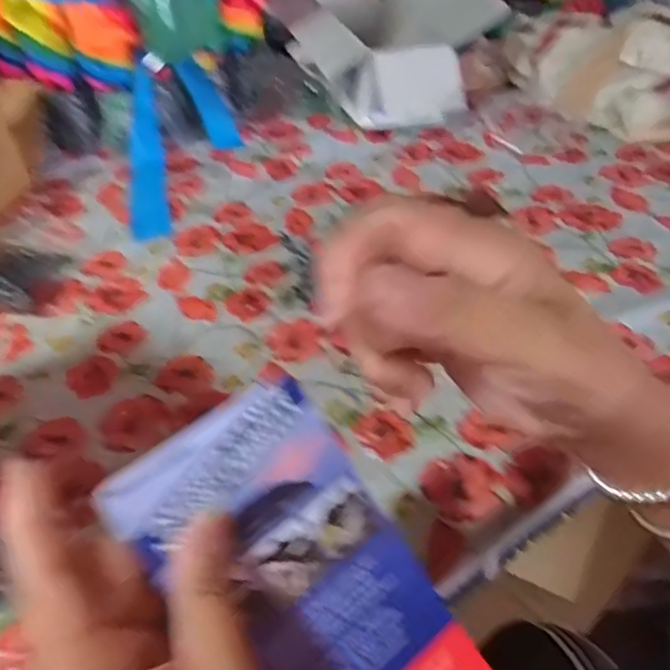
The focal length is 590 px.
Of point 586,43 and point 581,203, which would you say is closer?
point 581,203

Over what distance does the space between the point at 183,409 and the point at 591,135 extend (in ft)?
1.809

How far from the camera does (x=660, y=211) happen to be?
55.7 cm

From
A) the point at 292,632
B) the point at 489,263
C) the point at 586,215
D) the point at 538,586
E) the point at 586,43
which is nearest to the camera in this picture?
the point at 489,263

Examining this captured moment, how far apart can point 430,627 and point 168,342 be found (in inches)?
11.90

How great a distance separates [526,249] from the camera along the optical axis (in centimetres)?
18.4

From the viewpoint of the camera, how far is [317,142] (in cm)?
69.7

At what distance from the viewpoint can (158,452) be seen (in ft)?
0.712

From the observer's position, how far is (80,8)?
602mm

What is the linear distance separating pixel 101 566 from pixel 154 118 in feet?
1.930

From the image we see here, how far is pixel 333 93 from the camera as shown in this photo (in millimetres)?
709

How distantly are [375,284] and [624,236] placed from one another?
43.1 cm

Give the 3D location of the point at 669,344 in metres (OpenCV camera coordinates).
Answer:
(0.242, 0.009, 0.423)

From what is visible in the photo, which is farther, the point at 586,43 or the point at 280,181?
the point at 586,43

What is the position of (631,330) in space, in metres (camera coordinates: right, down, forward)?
(0.219, -0.001, 0.434)

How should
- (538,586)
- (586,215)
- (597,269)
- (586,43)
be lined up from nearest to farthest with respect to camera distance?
(597,269)
(586,215)
(586,43)
(538,586)

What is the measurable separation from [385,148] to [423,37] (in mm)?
280

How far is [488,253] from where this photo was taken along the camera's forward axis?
0.600 ft

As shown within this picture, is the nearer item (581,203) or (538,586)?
(581,203)

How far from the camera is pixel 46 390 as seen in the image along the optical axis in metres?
0.422

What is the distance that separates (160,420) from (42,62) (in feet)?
1.478

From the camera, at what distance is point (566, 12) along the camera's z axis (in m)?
0.773

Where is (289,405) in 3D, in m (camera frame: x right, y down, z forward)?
(-0.019, 0.031, 0.243)
